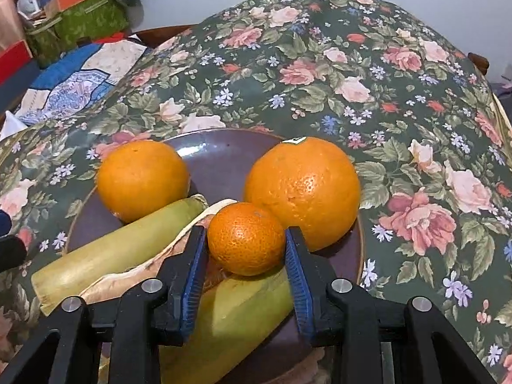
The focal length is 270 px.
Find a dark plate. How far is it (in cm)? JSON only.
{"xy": [223, 146], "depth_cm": 21.8}
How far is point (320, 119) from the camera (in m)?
0.261
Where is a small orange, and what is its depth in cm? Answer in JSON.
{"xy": [245, 238], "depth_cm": 10.5}
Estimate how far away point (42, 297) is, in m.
0.095
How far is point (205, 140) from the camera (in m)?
0.223
